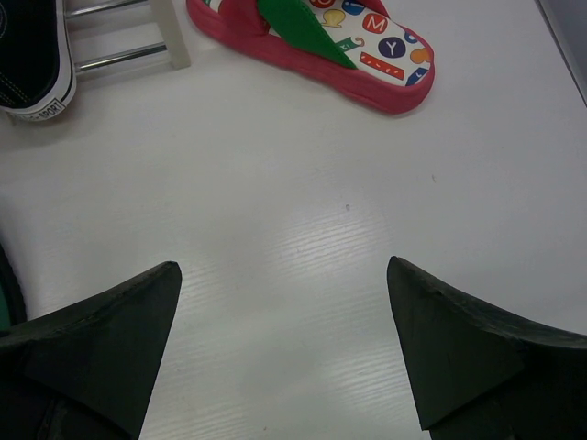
**Question:** Using clock directions with 12 straight ahead, is the chrome rod located at (151, 49) nearer 3 o'clock or 9 o'clock for someone behind the camera facing the same way?
[A] 3 o'clock
[B] 9 o'clock
**Answer:** [B] 9 o'clock

**Question:** For someone standing opposite the camera and facing it, is the chrome rod located at (151, 49) to their right or left of the black sneaker located at (38, 75)?
[A] left
[B] right
**Answer:** [A] left

**Question:** If someone said the black sneaker located at (38, 75) is to the right of the red flip-flop located at (343, 43) in this photo, would they be wrong?
[A] yes
[B] no
**Answer:** [A] yes

